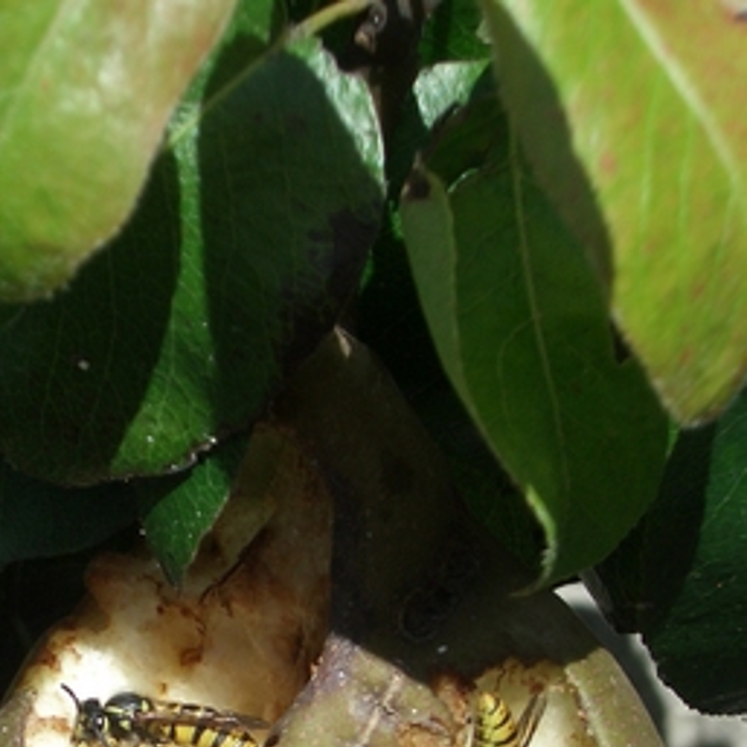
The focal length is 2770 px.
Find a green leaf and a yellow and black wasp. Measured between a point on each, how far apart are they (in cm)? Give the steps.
Green leaf: at (530, 341), depth ≈ 20.8 cm
Yellow and black wasp: at (161, 728), depth ≈ 22.8 cm
Gap across the image ≈ 4.0 cm
Depth gap = 22.8 − 20.8 = 2.0 cm
Straight-line distance = √(gap across the image² + depth gap²) = √(4.0² + 2.0²) = 4.5 cm
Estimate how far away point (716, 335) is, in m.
0.185
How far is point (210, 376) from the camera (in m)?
0.218
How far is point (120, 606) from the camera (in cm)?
23.6
